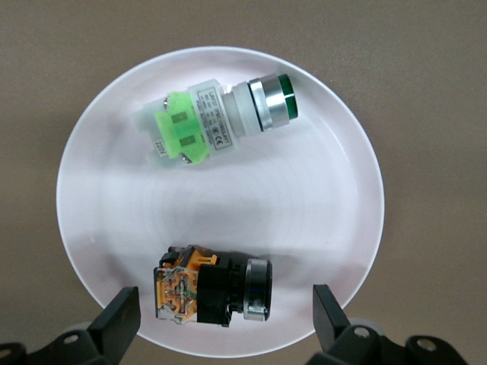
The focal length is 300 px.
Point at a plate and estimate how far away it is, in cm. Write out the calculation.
Location: (294, 201)
Edge pixels: (57, 202), (383, 202)
Span in the image = 383 - 57 = 326 px
True span ≈ 18.1 cm
Distance from the camera = focal length · true span / span in the image = 300 · 18.1 / 326 = 16.7 cm
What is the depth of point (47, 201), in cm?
18.4
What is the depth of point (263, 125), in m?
0.15
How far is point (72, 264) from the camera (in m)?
0.17
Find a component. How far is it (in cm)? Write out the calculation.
Location: (202, 285)
Edge pixels: (154, 282), (270, 290)
Span in the image = √((270 - 154)² + (290 - 282)²) = 116 px
True span ≈ 6.6 cm
Distance from the camera = focal length · true span / span in the image = 300 · 6.6 / 116 = 17.1 cm
